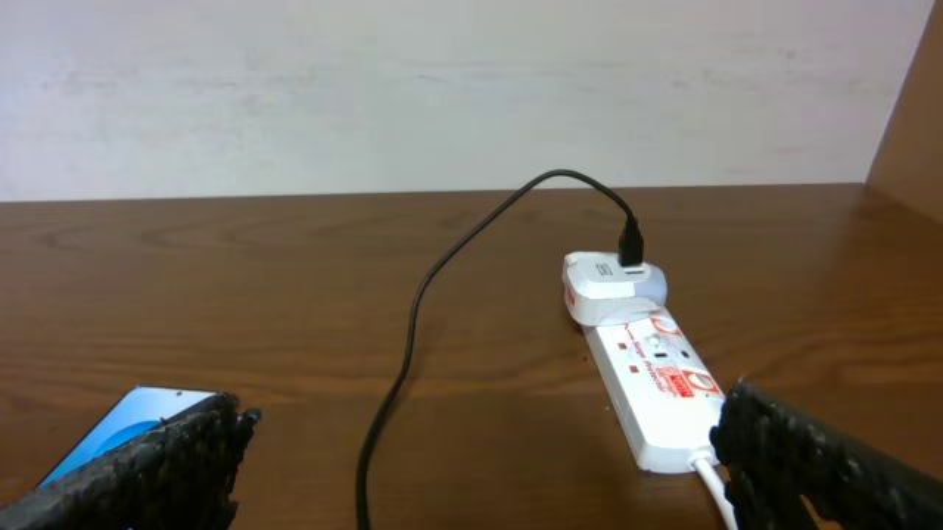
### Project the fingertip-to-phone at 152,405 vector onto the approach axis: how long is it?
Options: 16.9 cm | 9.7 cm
16.9 cm

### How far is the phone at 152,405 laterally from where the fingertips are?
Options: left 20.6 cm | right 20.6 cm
left 20.6 cm

